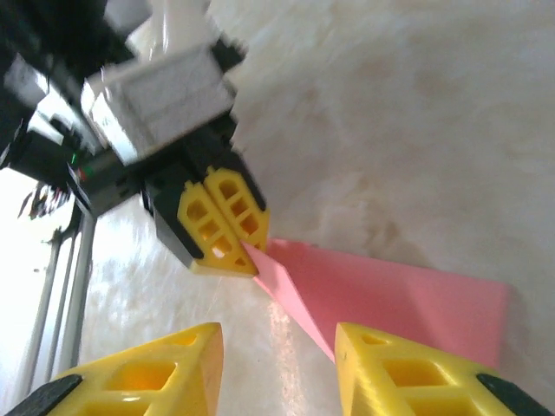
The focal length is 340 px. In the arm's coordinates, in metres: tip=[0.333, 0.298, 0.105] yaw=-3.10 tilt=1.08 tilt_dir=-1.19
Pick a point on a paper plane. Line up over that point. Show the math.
Paper plane: at (390, 299)
Going straight down, the gripper lands at: (381, 369)
Offset right in the image ≈ 0.011 m
Offset up in the image ≈ 0.032 m
Image right, in the arm's axes = (cos(yaw), sin(yaw)) = (cos(-3.10), sin(-3.10)) = (-0.999, -0.042)
Image up, in the arm's axes = (-sin(yaw), cos(yaw)) = (0.042, -0.999)
Move = offset right × image right + offset up × image up = 0.011 × (-0.999, -0.042) + 0.032 × (0.042, -0.999) = (-0.010, -0.032) m
Goal = tip + move = (0.333, 0.298) + (-0.010, -0.032) = (0.323, 0.266) m
Length of the move = √((-0.010)² + (-0.032)²) = 0.034 m
Lined up to begin with (within 0.02 m)? 0.034 ≥ 0.02, so no
